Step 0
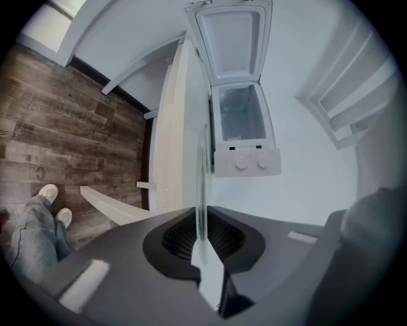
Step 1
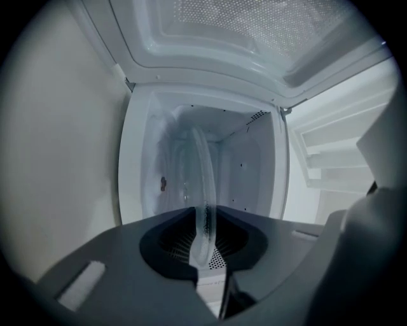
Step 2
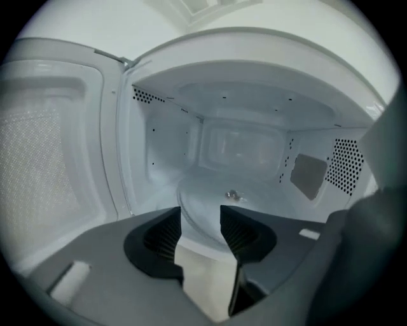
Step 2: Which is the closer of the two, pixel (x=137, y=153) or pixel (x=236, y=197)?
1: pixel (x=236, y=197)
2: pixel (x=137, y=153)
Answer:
2: pixel (x=137, y=153)
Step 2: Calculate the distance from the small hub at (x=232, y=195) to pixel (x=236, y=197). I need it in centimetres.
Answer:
0.9 cm
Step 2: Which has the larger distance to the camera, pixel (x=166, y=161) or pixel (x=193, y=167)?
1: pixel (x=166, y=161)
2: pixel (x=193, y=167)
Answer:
2: pixel (x=193, y=167)
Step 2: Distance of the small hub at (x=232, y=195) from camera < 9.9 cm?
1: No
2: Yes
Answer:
1: No
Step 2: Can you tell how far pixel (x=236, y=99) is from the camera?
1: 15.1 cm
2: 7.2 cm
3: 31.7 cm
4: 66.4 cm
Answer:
1: 15.1 cm
